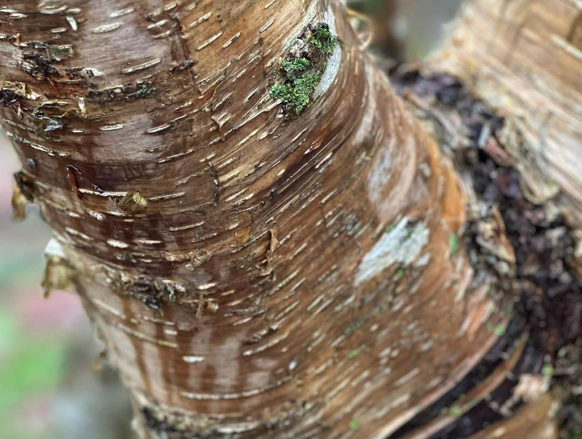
Between the spot at pixel 516,364 and the moss clump on bark at 304,69, how far is it? No need to be exact. -> 288 millimetres
Which one is farther, camera-wise: the spot at pixel 375,266 or the moss clump on bark at 304,69? -> The spot at pixel 375,266
Need depth of the spot at pixel 276,333 from the camera. No need to be exact. -> 433 millimetres
Pick the farther one: the spot at pixel 516,364 or the spot at pixel 185,66. -> The spot at pixel 516,364
Compute the norm of the vector from the spot at pixel 375,266 to the spot at pixel 185,66. No need to be exact. -> 174 millimetres
